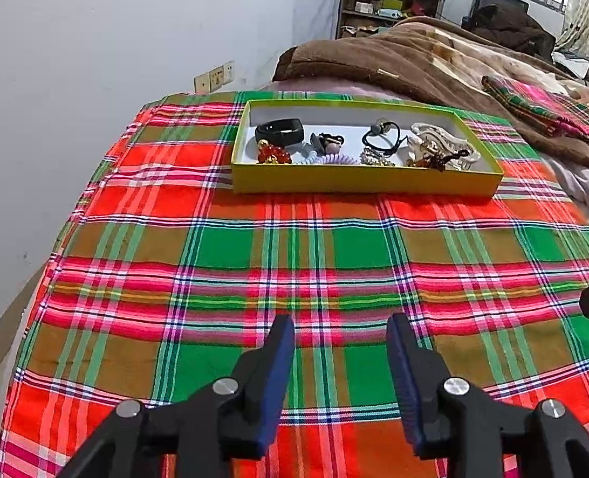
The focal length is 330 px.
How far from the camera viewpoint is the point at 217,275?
0.243 meters

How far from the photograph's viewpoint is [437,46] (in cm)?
77.9

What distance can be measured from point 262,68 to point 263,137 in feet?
4.488

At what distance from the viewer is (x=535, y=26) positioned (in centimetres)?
153.8

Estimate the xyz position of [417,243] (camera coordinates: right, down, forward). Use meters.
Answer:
(0.102, 0.004, 0.264)

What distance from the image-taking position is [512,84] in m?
0.711

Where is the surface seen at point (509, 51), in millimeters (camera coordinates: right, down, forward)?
(1118, -1027, 1293)

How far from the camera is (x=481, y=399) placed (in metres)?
0.066

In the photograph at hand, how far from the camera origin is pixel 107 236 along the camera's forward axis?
0.866 ft

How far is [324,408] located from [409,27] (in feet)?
4.167

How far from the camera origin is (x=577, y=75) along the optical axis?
1515 millimetres

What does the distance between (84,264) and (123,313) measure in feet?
0.223

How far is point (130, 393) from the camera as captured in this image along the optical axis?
0.570 ft

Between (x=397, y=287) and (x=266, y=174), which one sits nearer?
(x=397, y=287)

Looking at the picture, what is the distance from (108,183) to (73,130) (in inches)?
25.25

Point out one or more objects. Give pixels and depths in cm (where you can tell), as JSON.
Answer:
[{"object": "black band", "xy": [280, 131]}, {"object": "tray", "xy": [365, 182], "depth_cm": 29.9}, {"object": "lilac coil", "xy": [330, 160]}, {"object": "brown blanket", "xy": [430, 61], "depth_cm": 68.7}, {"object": "black hair tie", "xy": [383, 135]}]

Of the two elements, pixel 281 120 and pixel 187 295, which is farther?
pixel 281 120

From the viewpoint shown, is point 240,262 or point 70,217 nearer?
point 240,262
